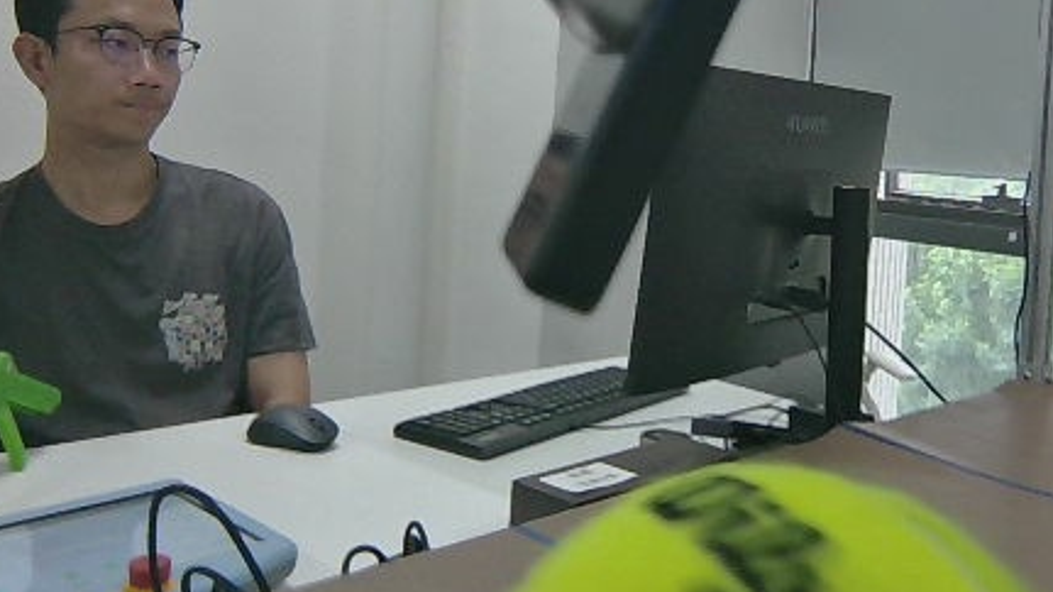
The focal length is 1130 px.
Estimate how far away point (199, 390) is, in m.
1.42
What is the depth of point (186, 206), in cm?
145.5
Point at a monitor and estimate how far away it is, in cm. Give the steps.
Position in the image: (743, 284)
Opposite edges: (744, 369), (775, 77)
Apparent span = √((775 − 744)² + (369 − 77)²) = 294 px
Physical span ≈ 31.4 cm
Distance = focal length × physical span ÷ apparent span = 1130 × 31.4 ÷ 294 = 120.7 cm
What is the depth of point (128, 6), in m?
1.36
